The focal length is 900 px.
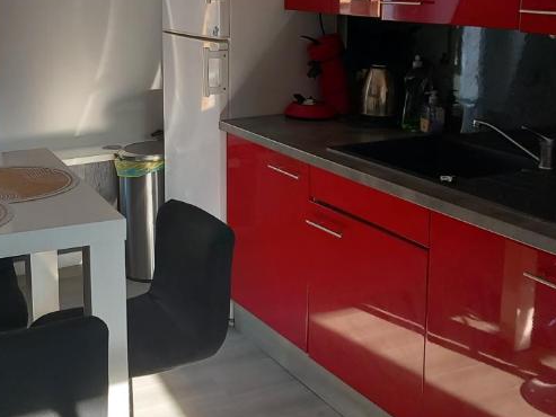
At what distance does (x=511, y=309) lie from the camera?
2682 millimetres

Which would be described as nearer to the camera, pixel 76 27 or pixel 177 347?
pixel 177 347

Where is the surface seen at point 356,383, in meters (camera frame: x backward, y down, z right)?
(-3.46, 0.65, 0.29)

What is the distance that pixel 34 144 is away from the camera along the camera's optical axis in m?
5.10

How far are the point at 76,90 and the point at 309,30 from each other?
1564 mm

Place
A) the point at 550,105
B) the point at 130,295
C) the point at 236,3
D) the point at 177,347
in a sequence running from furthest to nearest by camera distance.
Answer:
the point at 130,295, the point at 236,3, the point at 550,105, the point at 177,347

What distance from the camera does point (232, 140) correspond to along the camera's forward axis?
4036 millimetres

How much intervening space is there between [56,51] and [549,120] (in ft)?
8.90

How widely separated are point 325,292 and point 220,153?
923 millimetres

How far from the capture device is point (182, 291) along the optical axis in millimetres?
2663

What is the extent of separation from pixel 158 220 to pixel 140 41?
8.03 feet

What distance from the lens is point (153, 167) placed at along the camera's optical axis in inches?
190

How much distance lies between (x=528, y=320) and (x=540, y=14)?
0.94 m

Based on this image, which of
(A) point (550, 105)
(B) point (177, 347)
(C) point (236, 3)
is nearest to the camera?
(B) point (177, 347)

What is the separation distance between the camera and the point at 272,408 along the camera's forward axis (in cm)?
368

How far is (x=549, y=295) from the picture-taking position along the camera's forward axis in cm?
254

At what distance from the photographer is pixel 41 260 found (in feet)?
10.7

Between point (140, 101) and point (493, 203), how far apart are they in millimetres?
2950

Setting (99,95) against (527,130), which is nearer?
(527,130)

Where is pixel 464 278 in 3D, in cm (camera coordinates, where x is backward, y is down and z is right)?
(-285, 21, 56)

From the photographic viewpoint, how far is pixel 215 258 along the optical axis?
2458 mm

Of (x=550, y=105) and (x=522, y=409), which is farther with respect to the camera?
(x=550, y=105)

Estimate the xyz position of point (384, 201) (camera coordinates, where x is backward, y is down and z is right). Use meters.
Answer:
(-3.14, -0.03, 0.36)
